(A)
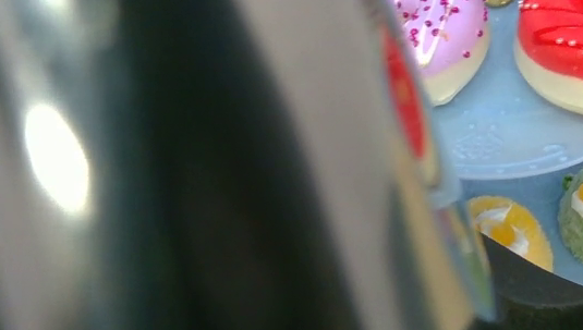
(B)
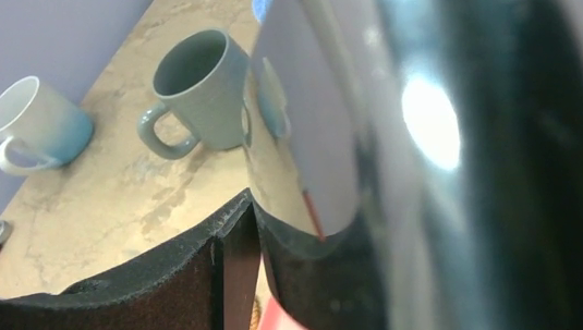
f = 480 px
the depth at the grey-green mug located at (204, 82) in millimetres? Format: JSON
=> {"value_mm": 440}
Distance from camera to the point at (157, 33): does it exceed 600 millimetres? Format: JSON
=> {"value": true}
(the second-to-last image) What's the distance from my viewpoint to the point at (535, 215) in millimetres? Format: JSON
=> {"value_mm": 232}
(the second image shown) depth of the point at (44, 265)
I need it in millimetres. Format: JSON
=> {"value_mm": 558}
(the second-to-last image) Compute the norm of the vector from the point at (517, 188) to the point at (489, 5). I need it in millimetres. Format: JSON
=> {"value_mm": 105}
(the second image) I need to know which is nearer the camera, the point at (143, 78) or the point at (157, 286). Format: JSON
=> {"value": "point at (157, 286)"}
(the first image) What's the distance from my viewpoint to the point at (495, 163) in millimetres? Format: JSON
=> {"value_mm": 143}
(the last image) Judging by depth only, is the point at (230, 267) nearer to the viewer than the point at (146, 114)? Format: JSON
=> {"value": true}
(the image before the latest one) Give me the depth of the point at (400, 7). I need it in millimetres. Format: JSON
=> {"value_mm": 178}
